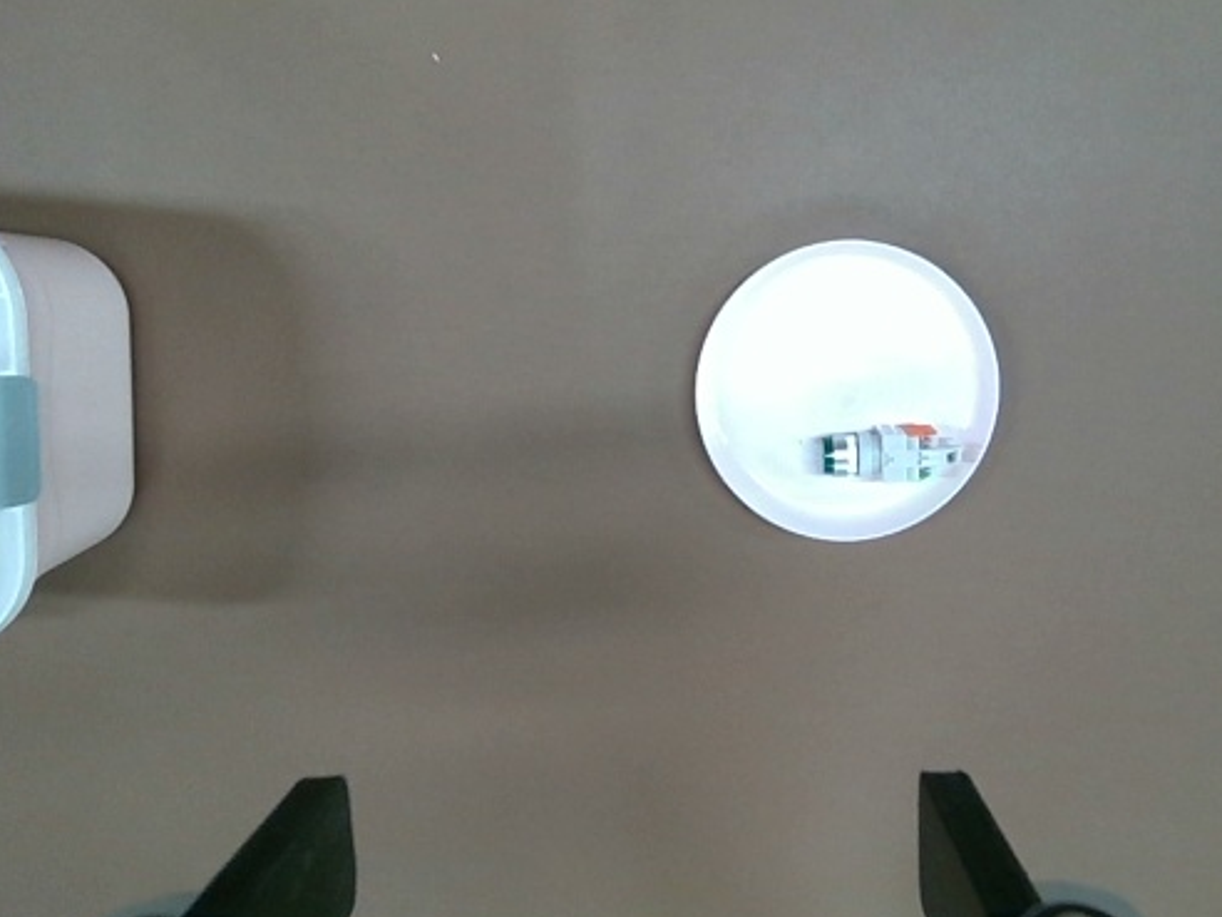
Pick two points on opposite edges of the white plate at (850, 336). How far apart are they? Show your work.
True size ≈ 18.4 cm
Edges: (696, 391), (997, 391)
Apparent size = 997 − 696 = 301 px
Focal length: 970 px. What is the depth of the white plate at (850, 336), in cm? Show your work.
Depth = focal length × true size ÷ apparent size = 970 × 18.4 ÷ 301 = 59.3 cm
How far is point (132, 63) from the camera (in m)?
0.584
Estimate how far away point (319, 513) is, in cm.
62.8
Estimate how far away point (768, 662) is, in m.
0.635
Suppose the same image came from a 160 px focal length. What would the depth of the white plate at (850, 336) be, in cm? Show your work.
Depth = focal length × true size ÷ apparent size = 160 × 18.4 ÷ 301 = 9.8 cm
